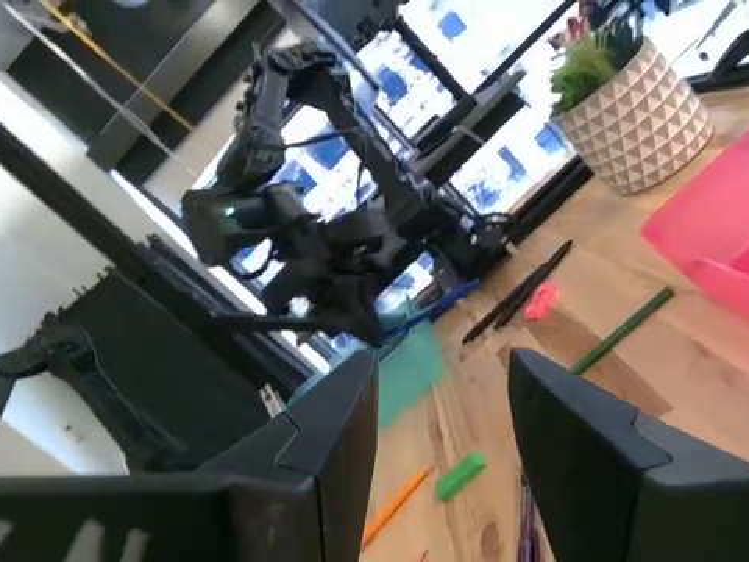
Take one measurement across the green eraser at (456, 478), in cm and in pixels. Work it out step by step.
Actual size ≈ 5.0 cm
Opposite edges: (438, 493), (483, 458)
Size in the image = sqrt((483 - 438)^2 + (493 - 458)^2) = 57 px
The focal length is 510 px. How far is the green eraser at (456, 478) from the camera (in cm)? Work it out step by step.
Distance = focal length * actual size / size in the image = 510 * 5.0 / 57 = 44.7 cm
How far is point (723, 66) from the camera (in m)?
0.61
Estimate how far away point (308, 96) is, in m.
0.73
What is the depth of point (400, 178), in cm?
70.4
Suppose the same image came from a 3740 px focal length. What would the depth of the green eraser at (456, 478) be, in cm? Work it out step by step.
Distance = focal length * actual size / size in the image = 3740 * 5.0 / 57 = 328.1 cm
